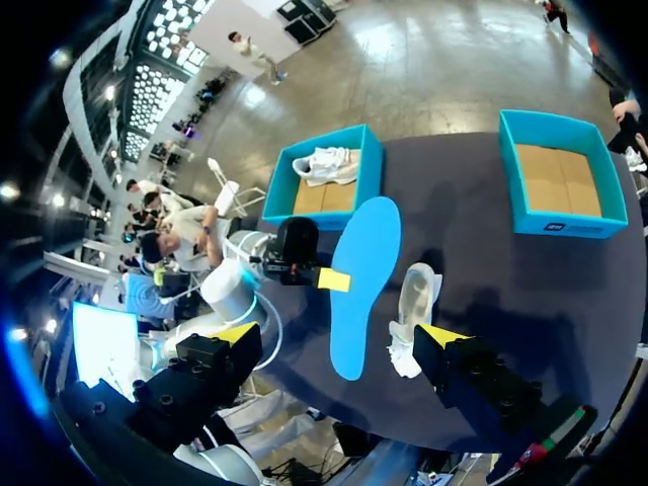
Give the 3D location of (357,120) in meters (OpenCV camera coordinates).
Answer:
(0.196, -1.277, 1.850)

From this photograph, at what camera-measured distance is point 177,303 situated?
92.76 inches

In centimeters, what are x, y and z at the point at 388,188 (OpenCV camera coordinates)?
(15.7, -18.9, 63.9)

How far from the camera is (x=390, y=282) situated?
1.891 ft

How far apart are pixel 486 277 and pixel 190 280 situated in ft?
9.25

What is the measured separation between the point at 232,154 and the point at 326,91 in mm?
2075

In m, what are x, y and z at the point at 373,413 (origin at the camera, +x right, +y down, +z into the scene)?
(0.105, 0.499, 0.499)

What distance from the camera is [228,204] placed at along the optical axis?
195.9 cm

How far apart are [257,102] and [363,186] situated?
4.37 meters

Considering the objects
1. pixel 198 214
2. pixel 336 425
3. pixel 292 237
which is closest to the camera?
pixel 292 237

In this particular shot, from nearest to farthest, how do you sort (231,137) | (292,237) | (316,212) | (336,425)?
1. (292,237)
2. (316,212)
3. (336,425)
4. (231,137)

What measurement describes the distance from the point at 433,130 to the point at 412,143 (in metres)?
1.13

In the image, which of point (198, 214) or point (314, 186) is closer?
point (314, 186)

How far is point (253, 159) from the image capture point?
2.76 metres

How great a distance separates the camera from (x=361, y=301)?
255 mm

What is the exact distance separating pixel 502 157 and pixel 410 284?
18.69 inches

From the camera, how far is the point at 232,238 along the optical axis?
0.48 metres

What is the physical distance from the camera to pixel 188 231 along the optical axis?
125.2cm

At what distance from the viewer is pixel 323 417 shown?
136.3 cm

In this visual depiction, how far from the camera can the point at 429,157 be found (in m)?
0.58

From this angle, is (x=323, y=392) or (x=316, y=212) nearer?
(x=323, y=392)

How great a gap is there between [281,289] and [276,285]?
3.4 cm

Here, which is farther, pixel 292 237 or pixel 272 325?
pixel 272 325
